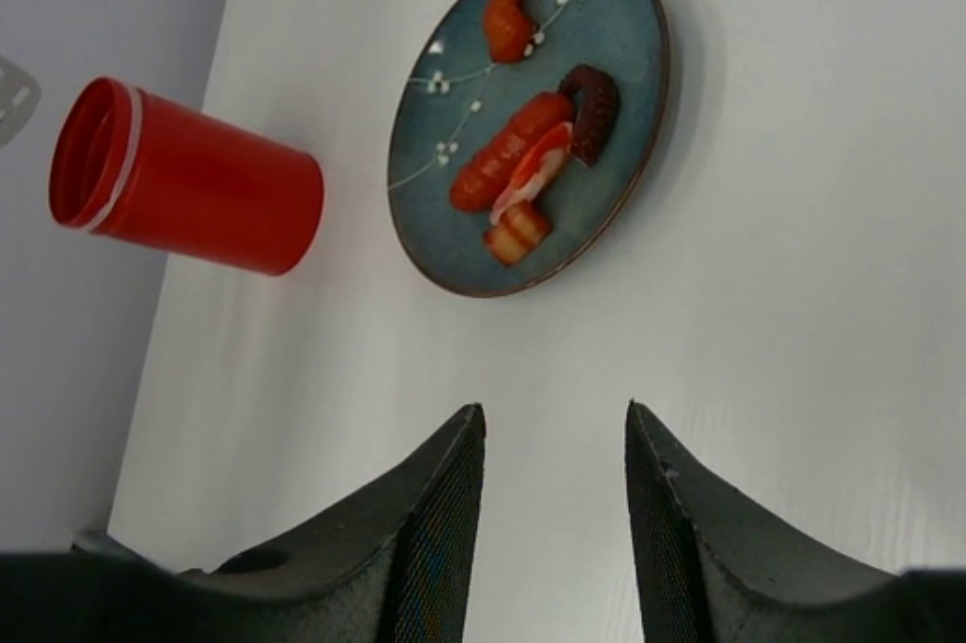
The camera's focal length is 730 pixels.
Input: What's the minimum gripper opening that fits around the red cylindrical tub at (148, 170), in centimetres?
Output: 9.6 centimetres.
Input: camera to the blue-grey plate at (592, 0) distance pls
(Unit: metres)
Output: 0.406 metres.
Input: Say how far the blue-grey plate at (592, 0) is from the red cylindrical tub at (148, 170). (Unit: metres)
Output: 0.300 metres.
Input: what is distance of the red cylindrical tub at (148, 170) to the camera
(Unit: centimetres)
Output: 46.5 centimetres.
